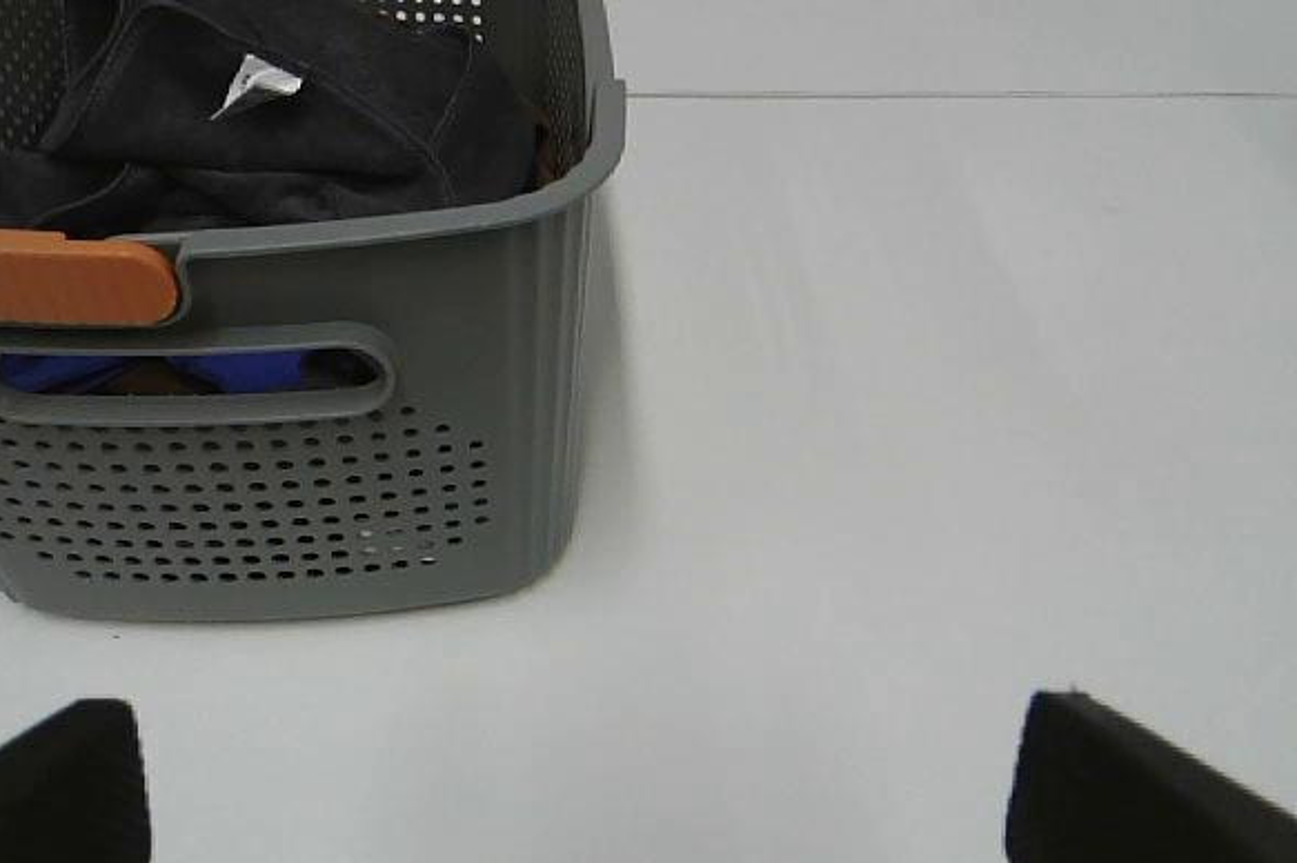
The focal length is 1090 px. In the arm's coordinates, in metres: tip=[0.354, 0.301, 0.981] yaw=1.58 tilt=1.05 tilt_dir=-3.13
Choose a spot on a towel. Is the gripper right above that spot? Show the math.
Towel: pixel (296, 110)
Where the gripper would land: below the picture
Gap right in the picture ≈ -0.113 m
Gap up in the picture ≈ 0.356 m
Picture right, in the arm's axes = (cos(yaw), sin(yaw)) = (cos(1.58), sin(1.58)) = (-0.009, 1.000)
Picture up, in the arm's axes = (-sin(yaw), cos(yaw)) = (-1.000, -0.009)
Move = gap right × picture right + gap up × picture up = -0.113 × (-0.009, 1.000) + 0.356 × (-1.000, -0.009) = (-0.355, -0.116) m
Target = tip + move = (0.354, 0.301) + (-0.355, -0.116) = (-0.001, 0.185) m
Distance to move = √((-0.355)² + (-0.116)²) = 0.373 m
Lined up (within 0.02 m)? 0.373 ≥ 0.02, so no
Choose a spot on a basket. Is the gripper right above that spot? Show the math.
Basket: pixel (276, 490)
Where the gripper would land: below the picture
Gap right in the picture ≈ -0.096 m
Gap up in the picture ≈ 0.179 m
Picture right, in the arm's axes = (cos(yaw), sin(yaw)) = (cos(1.58), sin(1.58)) = (-0.009, 1.000)
Picture up, in the arm's axes = (-sin(yaw), cos(yaw)) = (-1.000, -0.009)
Move = gap right × picture right + gap up × picture up = -0.096 × (-0.009, 1.000) + 0.179 × (-1.000, -0.009) = (-0.178, -0.098) m
Target = tip + move = (0.354, 0.301) + (-0.178, -0.098) = (0.176, 0.203) m
Distance to move = √((-0.178)² + (-0.098)²) = 0.203 m
Lined up (within 0.02 m)? 0.203 ≥ 0.02, so no
